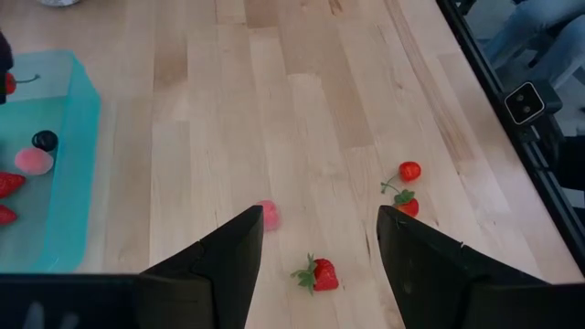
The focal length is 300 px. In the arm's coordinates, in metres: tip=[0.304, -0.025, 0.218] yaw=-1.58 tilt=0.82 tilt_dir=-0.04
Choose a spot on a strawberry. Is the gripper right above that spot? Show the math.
Strawberry: pixel (322, 273)
Where the gripper would land: (299, 283)
Gap right in the picture ≈ 0.021 m
Gap up in the picture ≈ 0.007 m
Picture right, in the arm's axes = (cos(yaw), sin(yaw)) = (cos(-1.58), sin(-1.58)) = (-0.009, -1.000)
Picture up, in the arm's axes = (-sin(yaw), cos(yaw)) = (1.000, -0.009)
Move = gap right × picture right + gap up × picture up = 0.021 × (-0.009, -1.000) + 0.007 × (1.000, -0.009) = (0.007, -0.021) m
Goal = tip + move = (0.304, -0.025) + (0.007, -0.021) = (0.311, -0.046) m
Length of the move = √(0.007² + (-0.021)²) = 0.022 m
Lined up (within 0.02 m)? 0.022 ≥ 0.02, so no
